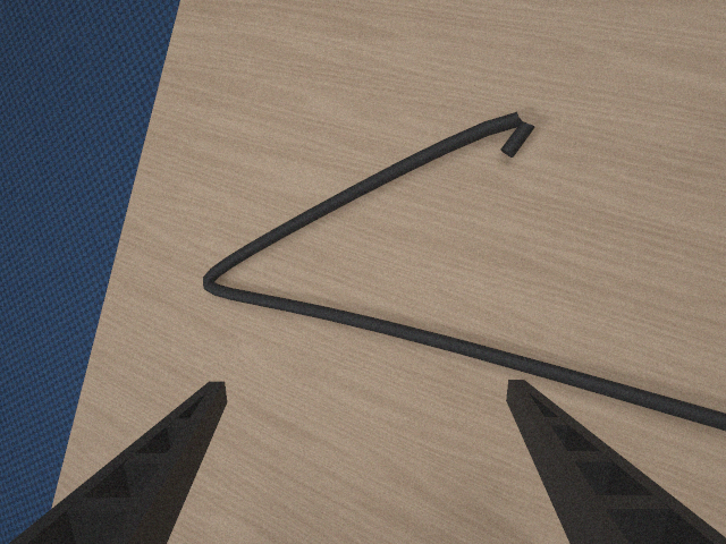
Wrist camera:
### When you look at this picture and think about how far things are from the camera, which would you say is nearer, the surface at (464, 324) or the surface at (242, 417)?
The surface at (464, 324)

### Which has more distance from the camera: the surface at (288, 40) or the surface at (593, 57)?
The surface at (288, 40)

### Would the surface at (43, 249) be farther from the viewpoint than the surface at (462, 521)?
Yes

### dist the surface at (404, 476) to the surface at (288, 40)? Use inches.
8.3 in

